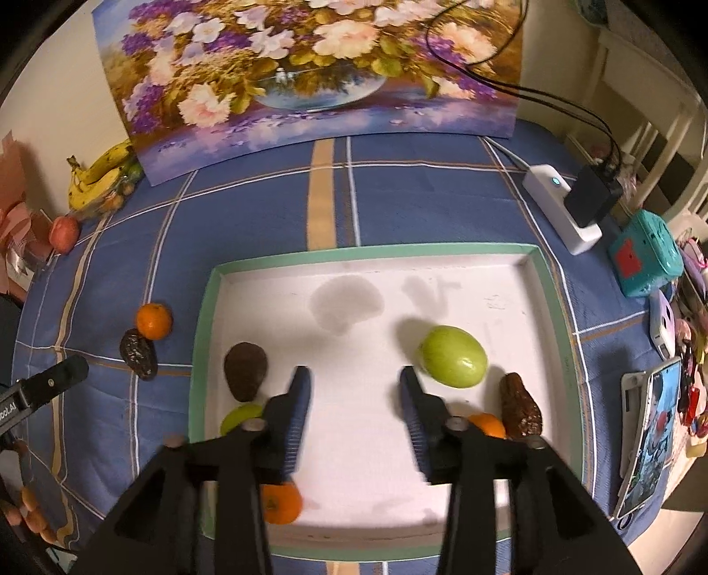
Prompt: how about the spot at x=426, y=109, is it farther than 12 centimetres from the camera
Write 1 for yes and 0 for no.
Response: 1

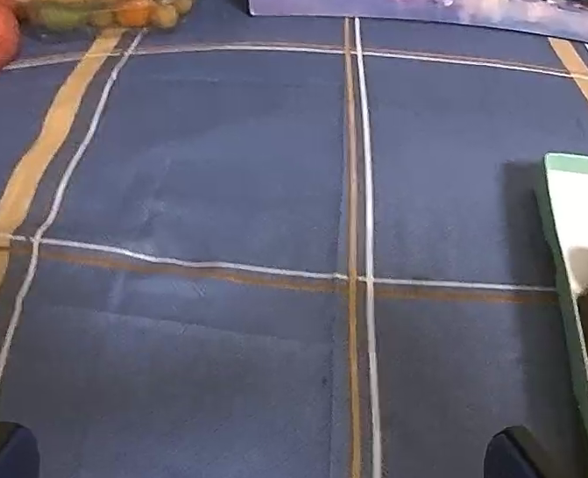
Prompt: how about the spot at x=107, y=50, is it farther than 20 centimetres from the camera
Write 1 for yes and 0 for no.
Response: 1

